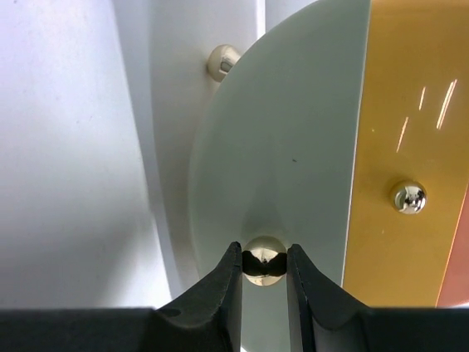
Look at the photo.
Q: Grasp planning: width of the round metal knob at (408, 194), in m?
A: 0.022 metres
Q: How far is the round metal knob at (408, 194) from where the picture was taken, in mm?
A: 210 millimetres
